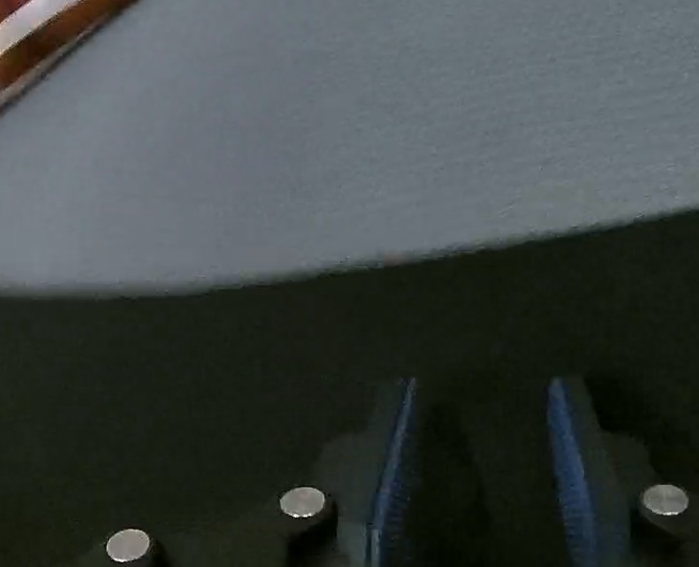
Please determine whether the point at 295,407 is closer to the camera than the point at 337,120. yes
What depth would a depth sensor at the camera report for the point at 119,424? about 187 mm
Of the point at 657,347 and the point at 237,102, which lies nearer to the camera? the point at 657,347
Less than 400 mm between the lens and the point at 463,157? yes
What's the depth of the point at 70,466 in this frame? about 190 mm
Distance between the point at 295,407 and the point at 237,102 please about 146 mm
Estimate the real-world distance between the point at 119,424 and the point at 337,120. about 130 mm
